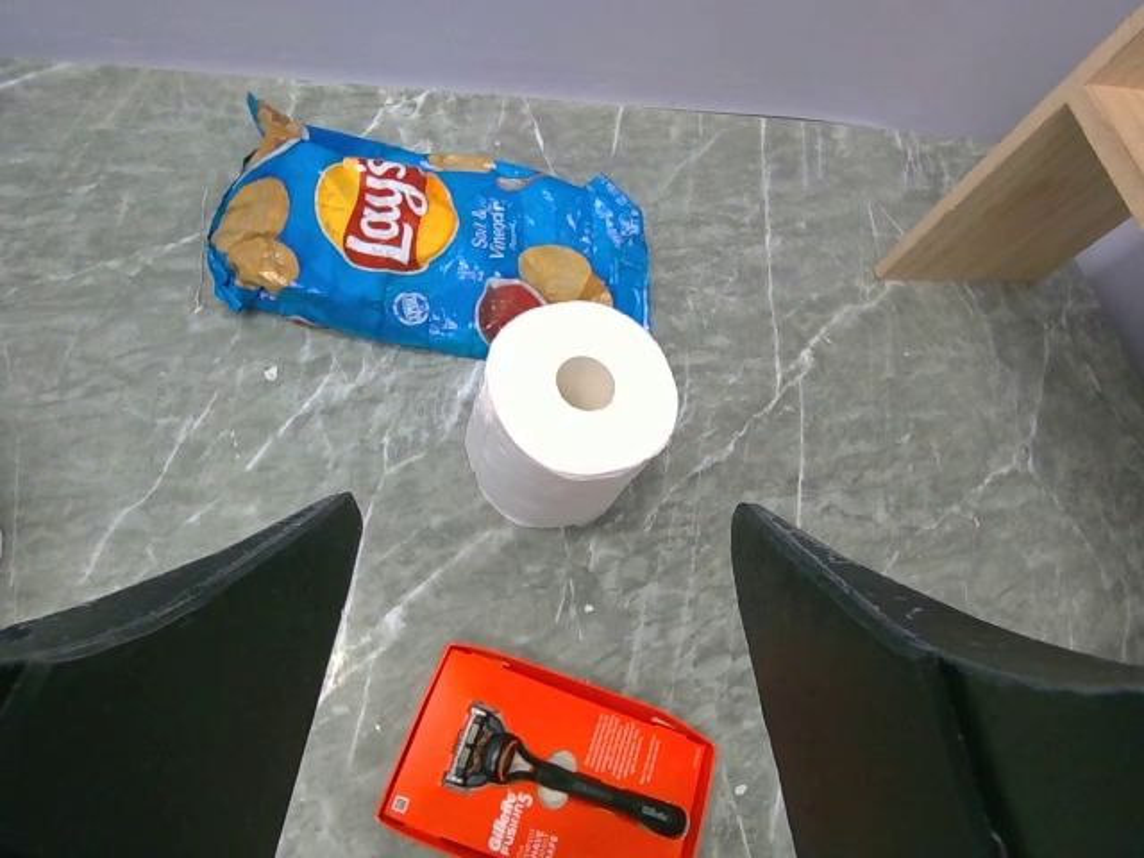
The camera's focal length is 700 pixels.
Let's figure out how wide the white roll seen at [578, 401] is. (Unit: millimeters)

About 144 millimeters.

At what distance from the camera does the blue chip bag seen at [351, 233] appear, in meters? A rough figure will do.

It's roughly 0.47 meters from the lens.

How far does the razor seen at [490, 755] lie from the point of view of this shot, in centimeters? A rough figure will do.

Around 39 centimeters.

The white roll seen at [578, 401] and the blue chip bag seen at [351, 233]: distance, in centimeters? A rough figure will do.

Roughly 20 centimeters in a straight line.

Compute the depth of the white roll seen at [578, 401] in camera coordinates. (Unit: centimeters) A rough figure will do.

Around 41 centimeters.

